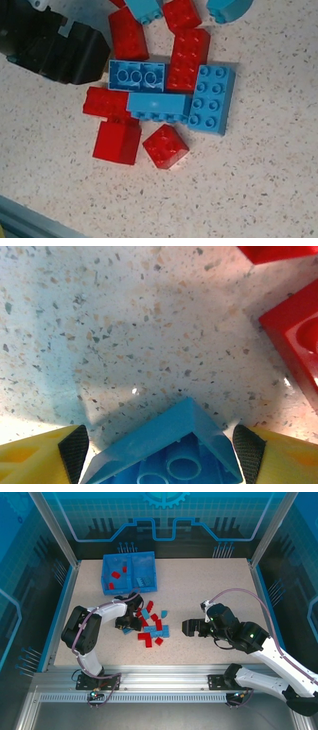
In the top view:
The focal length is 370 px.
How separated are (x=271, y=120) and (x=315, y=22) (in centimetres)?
10.0

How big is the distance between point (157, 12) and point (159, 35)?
0.97 inches

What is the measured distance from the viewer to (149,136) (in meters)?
0.389

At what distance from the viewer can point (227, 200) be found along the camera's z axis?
33.7cm

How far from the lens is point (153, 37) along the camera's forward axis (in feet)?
1.354

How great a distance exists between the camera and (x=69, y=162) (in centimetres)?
43.4

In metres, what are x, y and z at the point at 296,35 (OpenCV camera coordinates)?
(0.129, -0.078, 0.336)

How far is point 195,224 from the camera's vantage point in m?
0.347

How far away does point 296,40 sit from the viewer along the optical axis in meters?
0.335

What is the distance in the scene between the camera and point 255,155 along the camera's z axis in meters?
0.333

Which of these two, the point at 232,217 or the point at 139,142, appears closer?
the point at 232,217

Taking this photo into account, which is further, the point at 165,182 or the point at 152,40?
the point at 152,40

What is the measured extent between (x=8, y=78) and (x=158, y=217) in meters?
0.293

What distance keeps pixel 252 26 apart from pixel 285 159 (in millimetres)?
135

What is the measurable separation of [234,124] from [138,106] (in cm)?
9.4

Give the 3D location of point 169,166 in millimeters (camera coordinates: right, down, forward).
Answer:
(11, 47, 368)

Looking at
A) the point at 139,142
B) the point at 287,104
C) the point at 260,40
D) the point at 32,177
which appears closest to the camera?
the point at 287,104

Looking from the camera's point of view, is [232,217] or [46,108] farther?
[46,108]

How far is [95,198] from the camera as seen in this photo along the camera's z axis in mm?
407

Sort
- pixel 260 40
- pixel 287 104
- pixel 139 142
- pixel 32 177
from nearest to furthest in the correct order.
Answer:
pixel 287 104 < pixel 260 40 < pixel 139 142 < pixel 32 177

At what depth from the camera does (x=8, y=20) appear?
32.7 cm

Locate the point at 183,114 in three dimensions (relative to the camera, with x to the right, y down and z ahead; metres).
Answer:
(0.023, -0.004, 0.343)

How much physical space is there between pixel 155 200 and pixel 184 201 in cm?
3.1
